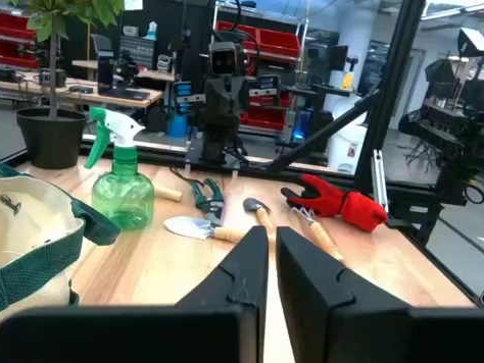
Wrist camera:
To reach the green spray bottle seen at (123, 189), the hand has to go left.
Projected onto the approach axis, the distance from the fingertips to the bag seen at (2, 227) comes to 0.14 m.
The forward offset of the green spray bottle seen at (123, 189) from the gripper's fingertips along the gripper's pointing direction is 0.33 m.
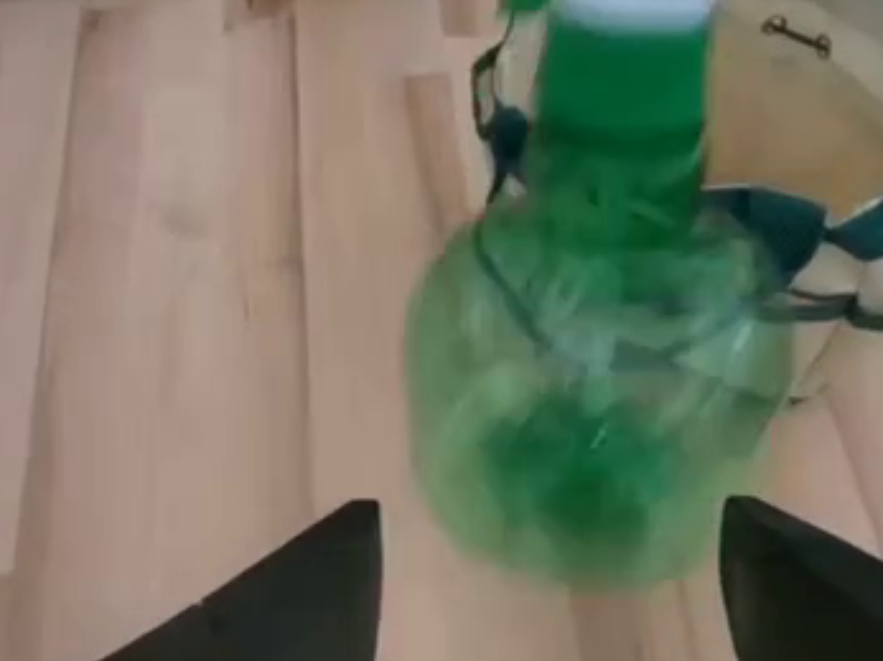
To reach the bag seen at (846, 97), the hand has to go right.
Projected onto the approach axis, the distance from the fingertips to the bag seen at (846, 97) comes to 0.29 m.
